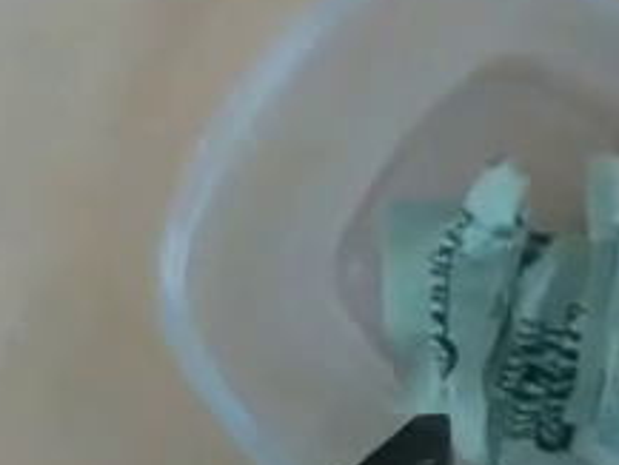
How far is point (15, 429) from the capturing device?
23.2cm

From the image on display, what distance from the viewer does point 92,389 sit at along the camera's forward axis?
22.4 cm

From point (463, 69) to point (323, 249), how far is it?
4.8 cm

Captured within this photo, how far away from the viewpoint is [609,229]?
0.15 metres

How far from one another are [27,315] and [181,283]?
40 mm

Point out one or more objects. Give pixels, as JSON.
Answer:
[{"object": "clear plastic bin", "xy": [258, 203]}]

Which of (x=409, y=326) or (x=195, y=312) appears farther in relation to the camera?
(x=195, y=312)

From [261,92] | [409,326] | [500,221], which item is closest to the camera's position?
[500,221]

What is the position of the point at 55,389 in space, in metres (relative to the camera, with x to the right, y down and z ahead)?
(-0.058, 0.037, 0.228)

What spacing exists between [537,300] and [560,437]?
0.088 feet

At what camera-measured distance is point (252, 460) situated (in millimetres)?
209

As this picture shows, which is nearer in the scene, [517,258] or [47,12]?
[517,258]

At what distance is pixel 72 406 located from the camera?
226mm

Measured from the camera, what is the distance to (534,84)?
0.603 feet

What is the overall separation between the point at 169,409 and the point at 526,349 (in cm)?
9.0

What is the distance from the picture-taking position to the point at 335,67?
0.20m

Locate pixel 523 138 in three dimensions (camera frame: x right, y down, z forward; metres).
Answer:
(0.043, -0.019, 0.185)

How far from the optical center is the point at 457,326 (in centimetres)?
16.7
